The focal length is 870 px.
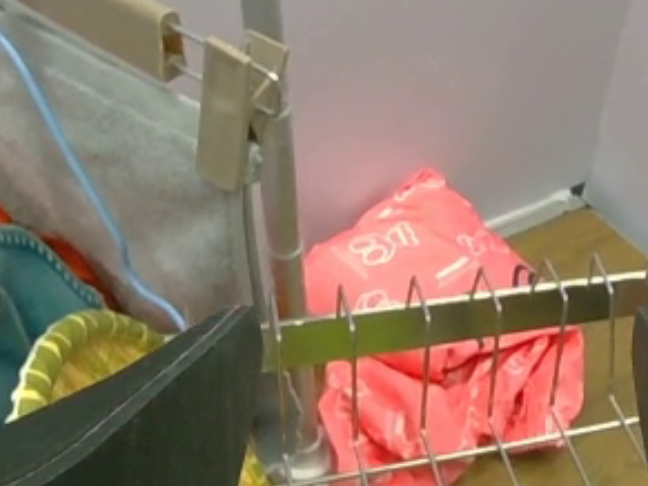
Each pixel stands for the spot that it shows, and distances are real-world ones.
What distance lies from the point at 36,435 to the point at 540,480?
27.44 inches

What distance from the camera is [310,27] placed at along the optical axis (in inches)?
28.93

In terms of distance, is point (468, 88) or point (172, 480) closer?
point (172, 480)

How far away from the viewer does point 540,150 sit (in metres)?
0.99

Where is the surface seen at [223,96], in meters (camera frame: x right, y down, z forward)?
(-0.034, -0.051, 0.316)

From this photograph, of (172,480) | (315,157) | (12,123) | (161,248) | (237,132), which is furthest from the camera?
(315,157)

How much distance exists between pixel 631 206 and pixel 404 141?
33.5 cm

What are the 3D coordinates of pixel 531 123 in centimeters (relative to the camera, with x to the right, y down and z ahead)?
(23.1, -13.3, 95.1)

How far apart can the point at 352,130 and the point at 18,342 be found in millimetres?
581

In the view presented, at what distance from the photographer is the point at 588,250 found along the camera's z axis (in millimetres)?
971

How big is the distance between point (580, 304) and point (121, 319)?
8.34 inches

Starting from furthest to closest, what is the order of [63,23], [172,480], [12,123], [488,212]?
[488,212] > [12,123] > [63,23] > [172,480]

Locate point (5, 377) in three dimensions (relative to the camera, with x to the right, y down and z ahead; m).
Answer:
(-0.087, 0.037, 0.263)

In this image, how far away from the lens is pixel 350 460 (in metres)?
0.70

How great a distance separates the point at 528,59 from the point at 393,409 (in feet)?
1.31

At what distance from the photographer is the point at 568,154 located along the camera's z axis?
1.02 m

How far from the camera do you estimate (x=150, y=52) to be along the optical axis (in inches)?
13.20

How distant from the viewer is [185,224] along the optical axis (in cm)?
37.2

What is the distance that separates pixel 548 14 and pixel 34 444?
84.8cm

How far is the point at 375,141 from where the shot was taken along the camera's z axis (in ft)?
2.79

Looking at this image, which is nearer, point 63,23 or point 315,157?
point 63,23

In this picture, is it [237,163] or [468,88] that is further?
[468,88]

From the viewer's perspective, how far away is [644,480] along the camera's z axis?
2.396 feet
